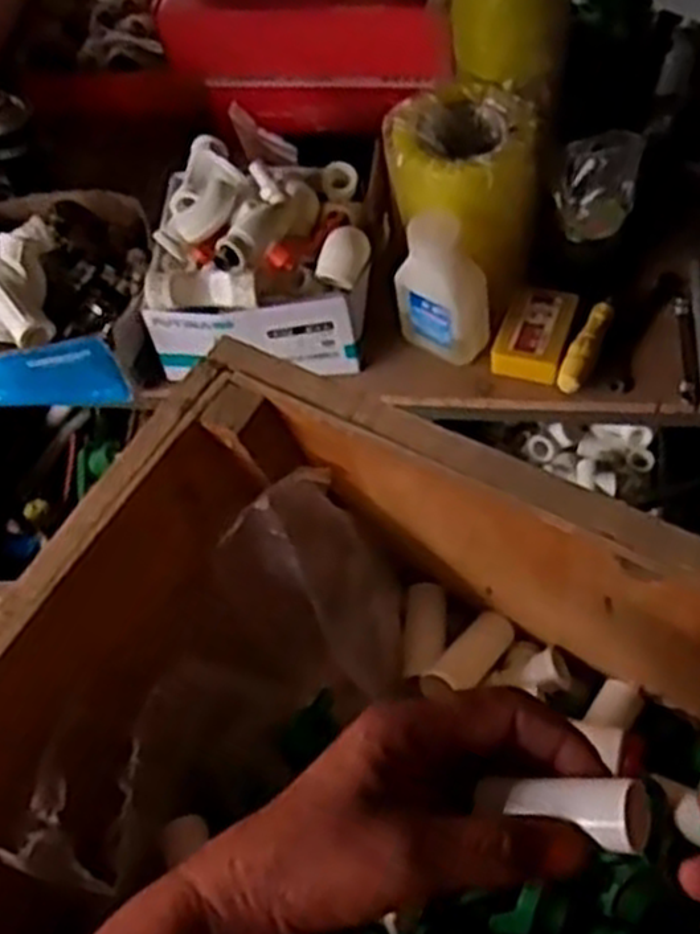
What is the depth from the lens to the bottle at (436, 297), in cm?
98.6
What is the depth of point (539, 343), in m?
1.018
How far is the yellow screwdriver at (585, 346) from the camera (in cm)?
102.6
